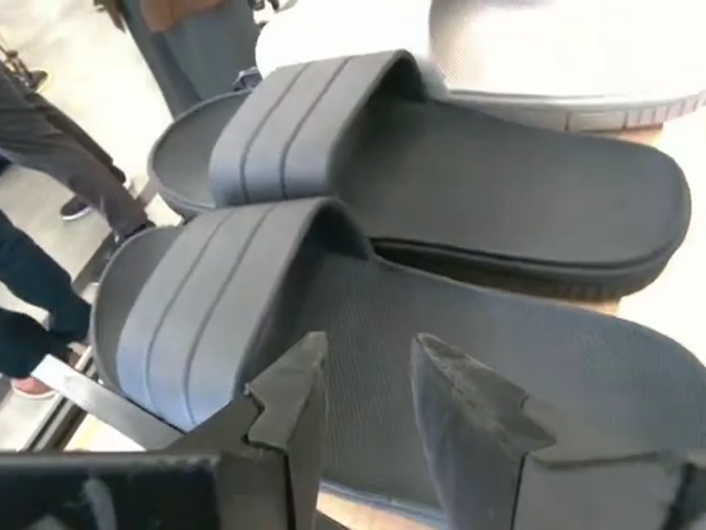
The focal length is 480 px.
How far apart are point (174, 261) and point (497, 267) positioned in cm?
12.2

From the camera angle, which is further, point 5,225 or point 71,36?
point 71,36

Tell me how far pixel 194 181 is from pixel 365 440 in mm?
139

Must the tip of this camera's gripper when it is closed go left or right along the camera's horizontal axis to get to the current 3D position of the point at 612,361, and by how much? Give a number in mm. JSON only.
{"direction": "right", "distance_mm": 79}

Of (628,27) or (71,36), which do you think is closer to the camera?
(628,27)

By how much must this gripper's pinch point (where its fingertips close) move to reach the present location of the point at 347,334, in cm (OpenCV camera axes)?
(-0.6, 0.6, 6.8)

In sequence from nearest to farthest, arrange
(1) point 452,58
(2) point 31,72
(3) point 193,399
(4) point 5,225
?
1. (3) point 193,399
2. (1) point 452,58
3. (4) point 5,225
4. (2) point 31,72

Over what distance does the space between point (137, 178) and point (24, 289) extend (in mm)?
818

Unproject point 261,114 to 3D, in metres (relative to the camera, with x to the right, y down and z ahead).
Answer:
(-0.039, -0.064, 0.200)

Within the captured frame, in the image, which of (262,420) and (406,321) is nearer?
(262,420)

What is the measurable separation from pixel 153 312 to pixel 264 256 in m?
0.044

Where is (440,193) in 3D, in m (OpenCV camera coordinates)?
(0.037, -0.031, 0.209)

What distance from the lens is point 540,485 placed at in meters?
0.055

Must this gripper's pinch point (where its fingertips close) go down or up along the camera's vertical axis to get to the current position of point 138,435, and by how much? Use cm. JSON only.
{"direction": "down", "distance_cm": 3.9}

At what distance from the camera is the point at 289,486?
0.060m

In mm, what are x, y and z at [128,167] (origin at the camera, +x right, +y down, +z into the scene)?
(-944, -411, 1948)

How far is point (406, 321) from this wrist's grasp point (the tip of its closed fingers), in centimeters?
7.1

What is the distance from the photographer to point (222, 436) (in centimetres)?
6.0

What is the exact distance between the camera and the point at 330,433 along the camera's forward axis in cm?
15.9

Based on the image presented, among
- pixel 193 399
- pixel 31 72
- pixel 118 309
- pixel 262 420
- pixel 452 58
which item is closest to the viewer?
pixel 262 420

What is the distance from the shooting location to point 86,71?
2.526 meters

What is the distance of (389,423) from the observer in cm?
16.0

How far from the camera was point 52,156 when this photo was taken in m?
1.320

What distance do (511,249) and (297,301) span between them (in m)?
0.084

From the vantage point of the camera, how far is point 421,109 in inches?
9.57

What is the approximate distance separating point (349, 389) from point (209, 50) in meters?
1.493

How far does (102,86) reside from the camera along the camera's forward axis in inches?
94.25
